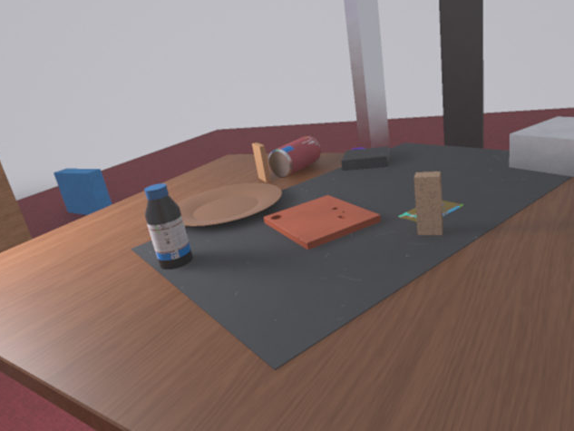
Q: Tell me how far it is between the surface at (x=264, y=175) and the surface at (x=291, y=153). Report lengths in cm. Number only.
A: 8
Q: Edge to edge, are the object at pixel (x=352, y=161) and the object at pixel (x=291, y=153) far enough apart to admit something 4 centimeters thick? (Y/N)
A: Y
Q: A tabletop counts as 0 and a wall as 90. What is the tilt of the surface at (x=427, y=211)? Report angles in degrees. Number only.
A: 90
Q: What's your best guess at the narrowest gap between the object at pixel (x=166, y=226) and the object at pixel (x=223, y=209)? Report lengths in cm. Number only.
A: 7
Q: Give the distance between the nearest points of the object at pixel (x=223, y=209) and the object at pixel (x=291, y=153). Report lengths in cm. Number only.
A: 8
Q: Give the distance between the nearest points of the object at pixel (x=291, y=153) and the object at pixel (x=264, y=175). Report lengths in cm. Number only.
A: 1
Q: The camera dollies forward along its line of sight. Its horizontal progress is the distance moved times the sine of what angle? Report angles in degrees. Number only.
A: 69
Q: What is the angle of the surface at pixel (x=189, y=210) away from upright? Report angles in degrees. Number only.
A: 72
